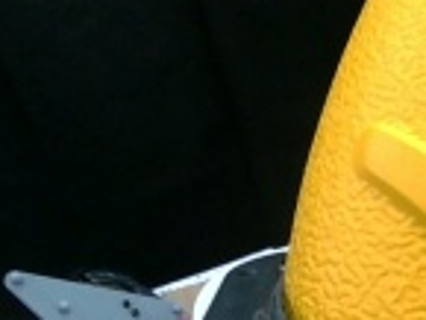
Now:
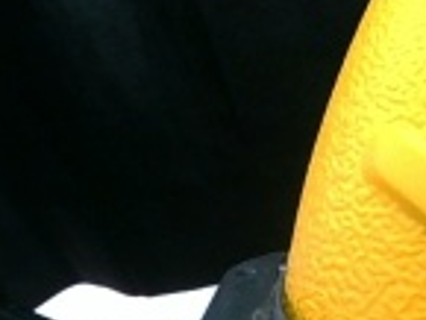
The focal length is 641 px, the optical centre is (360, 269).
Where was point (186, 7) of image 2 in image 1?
out of view
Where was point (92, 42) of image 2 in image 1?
out of view
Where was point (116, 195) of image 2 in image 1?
out of view
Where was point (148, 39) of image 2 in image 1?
out of view
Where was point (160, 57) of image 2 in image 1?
out of view
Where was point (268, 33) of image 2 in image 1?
[74, 77]
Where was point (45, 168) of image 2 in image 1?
out of view
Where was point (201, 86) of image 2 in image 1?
[9, 128]
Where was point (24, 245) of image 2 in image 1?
out of view
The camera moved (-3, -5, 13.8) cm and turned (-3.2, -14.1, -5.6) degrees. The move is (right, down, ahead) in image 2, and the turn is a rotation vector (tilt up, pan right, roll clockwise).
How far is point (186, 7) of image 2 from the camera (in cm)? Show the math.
Match in image 1: out of view, so can't triangulate
Estimated depth ≈ 106.2 cm
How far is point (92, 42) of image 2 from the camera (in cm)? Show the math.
Match in image 1: out of view, so can't triangulate
Estimated depth ≈ 109.8 cm
